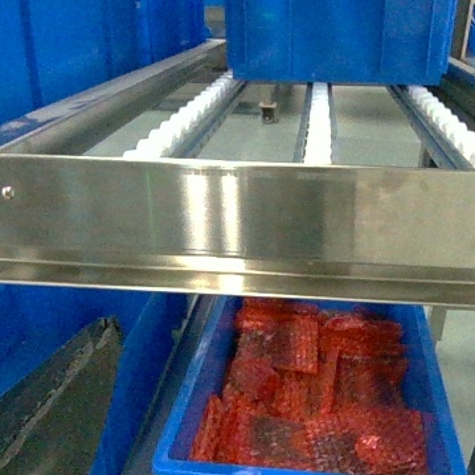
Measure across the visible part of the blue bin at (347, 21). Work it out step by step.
True size ≈ 32.7 cm
Edge pixels: (226, 21), (452, 22)
Apparent size = √((452 - 226)² + (22 - 21)²) = 226 px
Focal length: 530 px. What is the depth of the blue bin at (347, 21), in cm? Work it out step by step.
Distance from the camera = focal length · true size / apparent size = 530 · 32.7 / 226 = 76.7 cm
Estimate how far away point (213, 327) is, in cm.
82.6
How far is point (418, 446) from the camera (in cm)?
70.6
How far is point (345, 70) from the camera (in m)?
0.799
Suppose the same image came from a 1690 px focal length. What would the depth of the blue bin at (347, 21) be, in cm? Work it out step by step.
Distance from the camera = focal length · true size / apparent size = 1690 · 32.7 / 226 = 244.5 cm
